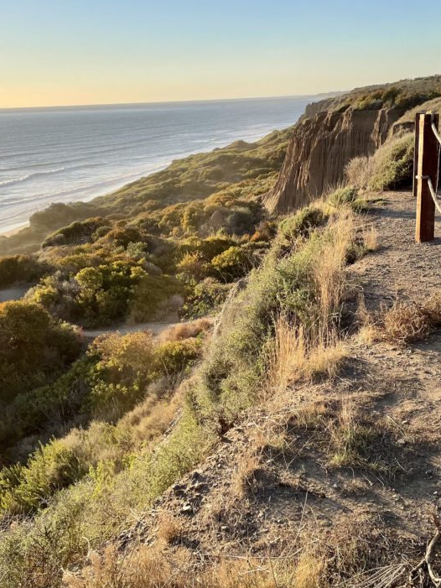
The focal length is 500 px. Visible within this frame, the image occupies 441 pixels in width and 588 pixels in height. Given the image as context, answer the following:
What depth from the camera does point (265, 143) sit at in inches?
2617

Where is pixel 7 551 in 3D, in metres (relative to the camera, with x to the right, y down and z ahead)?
(-1.49, 1.80, 3.52)

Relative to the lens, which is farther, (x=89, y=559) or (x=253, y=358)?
(x=253, y=358)

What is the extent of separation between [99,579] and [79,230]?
87.6 feet

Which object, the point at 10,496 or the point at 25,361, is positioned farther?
the point at 25,361

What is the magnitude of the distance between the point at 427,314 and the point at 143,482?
3.00 metres

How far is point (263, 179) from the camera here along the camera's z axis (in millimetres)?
40708

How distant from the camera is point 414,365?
4.20 meters

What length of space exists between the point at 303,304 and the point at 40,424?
6.80 meters

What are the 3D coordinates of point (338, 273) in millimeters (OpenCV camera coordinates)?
(1366, -244, 5840)

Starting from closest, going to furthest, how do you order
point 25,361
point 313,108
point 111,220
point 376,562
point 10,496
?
1. point 376,562
2. point 10,496
3. point 25,361
4. point 111,220
5. point 313,108

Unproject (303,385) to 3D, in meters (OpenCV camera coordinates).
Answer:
(0.71, 0.77, 4.26)

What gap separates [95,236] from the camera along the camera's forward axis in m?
25.6

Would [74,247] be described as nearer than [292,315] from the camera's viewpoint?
No

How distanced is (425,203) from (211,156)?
179 feet

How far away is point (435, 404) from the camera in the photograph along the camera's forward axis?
3641 mm

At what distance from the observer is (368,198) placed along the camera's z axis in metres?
10.4

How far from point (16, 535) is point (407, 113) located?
22.9m

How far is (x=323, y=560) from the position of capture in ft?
8.13

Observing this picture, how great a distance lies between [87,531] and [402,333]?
10.2 ft

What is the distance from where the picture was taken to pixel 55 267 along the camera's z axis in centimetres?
1919

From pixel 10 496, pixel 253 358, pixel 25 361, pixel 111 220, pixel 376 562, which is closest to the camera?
pixel 376 562

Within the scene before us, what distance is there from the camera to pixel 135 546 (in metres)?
3.09
